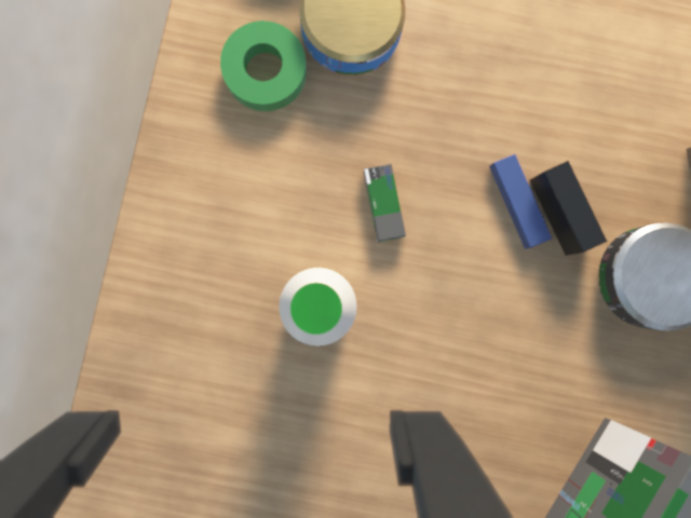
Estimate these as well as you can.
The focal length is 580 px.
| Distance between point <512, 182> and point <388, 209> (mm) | 105 |
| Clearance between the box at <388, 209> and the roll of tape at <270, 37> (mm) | 85 |
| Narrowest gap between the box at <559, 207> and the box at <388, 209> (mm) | 114 |
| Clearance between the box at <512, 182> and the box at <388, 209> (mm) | 83 |
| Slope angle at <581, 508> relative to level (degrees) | 90 |
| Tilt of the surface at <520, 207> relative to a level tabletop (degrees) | 1 |
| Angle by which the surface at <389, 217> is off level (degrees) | 0 |
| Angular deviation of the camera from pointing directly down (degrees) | 4 |
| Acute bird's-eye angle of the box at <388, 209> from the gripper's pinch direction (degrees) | 79 |
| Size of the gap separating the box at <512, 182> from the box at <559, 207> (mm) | 7 |
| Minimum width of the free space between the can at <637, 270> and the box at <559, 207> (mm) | 13 |
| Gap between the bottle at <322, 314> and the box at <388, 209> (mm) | 44 |
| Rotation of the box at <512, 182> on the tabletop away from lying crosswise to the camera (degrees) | 67 |
